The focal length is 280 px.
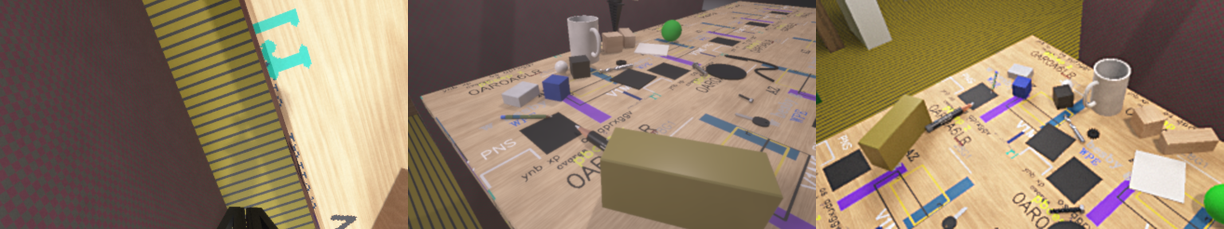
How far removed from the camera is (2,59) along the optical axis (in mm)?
313

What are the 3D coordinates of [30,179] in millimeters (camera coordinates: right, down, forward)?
(-174, 64, 298)

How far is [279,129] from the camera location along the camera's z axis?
1053mm

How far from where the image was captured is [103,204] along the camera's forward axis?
396 mm

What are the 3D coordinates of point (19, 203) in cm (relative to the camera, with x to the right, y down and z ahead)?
(-17.2, 8.2, 27.8)

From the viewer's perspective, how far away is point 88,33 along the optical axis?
514 mm

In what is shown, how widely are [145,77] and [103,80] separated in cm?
22.6

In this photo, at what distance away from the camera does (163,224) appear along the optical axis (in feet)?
1.81

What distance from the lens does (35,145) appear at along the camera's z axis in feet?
1.05

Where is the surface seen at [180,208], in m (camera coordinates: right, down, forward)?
(-0.051, 0.219, 0.667)

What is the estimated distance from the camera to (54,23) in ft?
1.40

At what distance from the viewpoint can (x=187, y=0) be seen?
0.95 m

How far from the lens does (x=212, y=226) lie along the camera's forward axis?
870 mm
